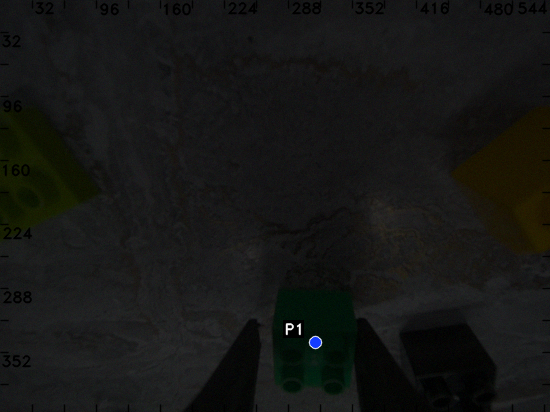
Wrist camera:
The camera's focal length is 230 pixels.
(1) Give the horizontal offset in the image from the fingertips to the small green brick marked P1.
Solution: 0.002m right
